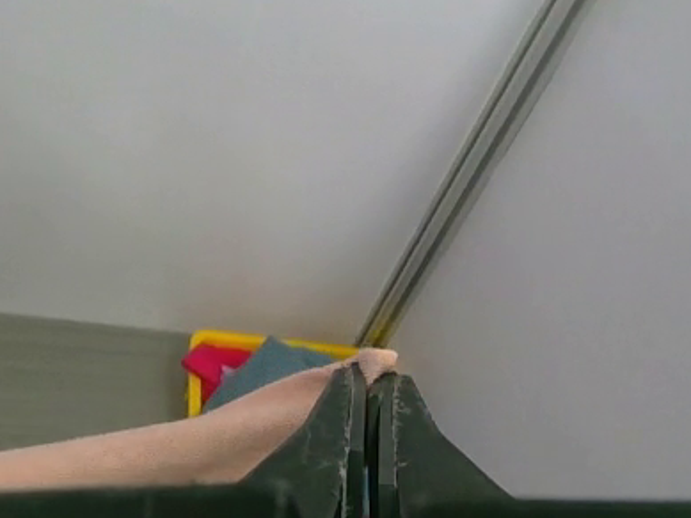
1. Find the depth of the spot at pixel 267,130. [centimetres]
68 cm
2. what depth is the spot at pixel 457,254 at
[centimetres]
75 cm
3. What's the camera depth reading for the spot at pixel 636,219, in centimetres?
50 cm
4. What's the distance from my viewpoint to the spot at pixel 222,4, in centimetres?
59 cm
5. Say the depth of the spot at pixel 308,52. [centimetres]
63 cm
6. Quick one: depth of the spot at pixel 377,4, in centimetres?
60 cm
